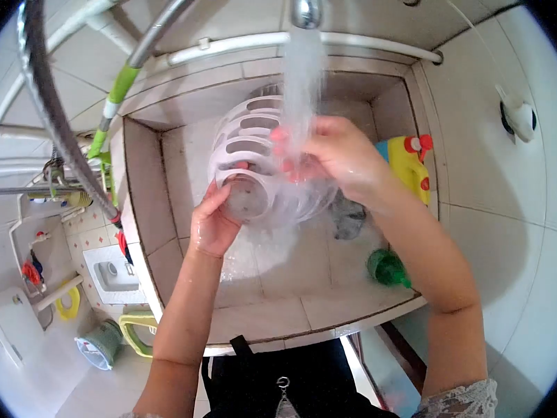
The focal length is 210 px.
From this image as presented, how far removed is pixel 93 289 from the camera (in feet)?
3.221

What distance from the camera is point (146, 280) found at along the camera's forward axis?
1.184ft

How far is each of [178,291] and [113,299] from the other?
127.6 centimetres

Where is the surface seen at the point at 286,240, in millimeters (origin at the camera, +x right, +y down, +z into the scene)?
(20, 81, 555)

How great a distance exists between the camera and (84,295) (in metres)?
0.964

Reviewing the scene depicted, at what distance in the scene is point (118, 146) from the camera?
1.070 feet

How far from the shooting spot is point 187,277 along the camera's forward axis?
0.889ft

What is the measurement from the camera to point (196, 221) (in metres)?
0.276

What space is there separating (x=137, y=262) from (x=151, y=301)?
0.089 m

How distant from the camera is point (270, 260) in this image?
0.558 meters

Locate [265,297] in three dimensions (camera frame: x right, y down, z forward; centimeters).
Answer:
(-3.7, 25.0, 56.7)

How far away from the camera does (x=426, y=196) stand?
33.3cm

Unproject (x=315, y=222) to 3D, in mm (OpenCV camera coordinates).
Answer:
(95, 34, 550)

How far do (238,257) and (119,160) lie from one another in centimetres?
37.8

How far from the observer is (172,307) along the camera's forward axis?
25.2 cm

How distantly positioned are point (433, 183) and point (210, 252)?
476 mm
